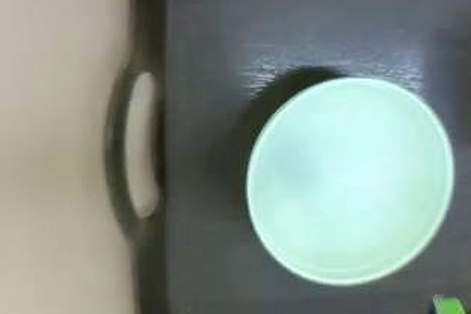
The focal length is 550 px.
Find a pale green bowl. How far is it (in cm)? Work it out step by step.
Position in the image: (350, 178)
Opposite edges: (350, 77), (350, 286)
Apparent size = 286 − 77 = 209 px
Actual size ≈ 12.3 cm
Distance from the camera = focal length × actual size ÷ apparent size = 550 × 12.3 ÷ 209 = 32.4 cm
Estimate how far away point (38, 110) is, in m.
0.294
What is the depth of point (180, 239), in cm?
33.1
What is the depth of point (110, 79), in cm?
30.3
